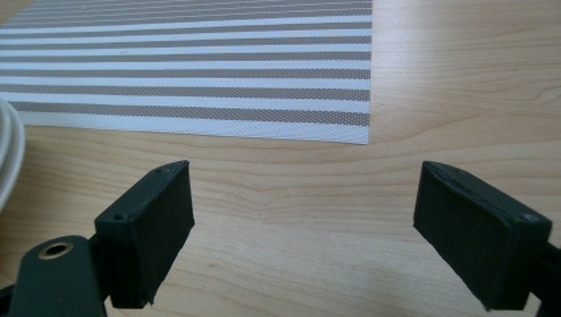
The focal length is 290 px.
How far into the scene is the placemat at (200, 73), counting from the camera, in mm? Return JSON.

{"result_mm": 239}

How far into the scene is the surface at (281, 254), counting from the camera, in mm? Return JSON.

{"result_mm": 140}

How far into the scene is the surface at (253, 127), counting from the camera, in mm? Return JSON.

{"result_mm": 193}

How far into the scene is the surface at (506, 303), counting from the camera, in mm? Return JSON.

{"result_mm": 65}

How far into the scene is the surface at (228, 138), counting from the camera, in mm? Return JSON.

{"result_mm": 191}

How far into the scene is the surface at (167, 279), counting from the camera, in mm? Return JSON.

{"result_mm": 140}

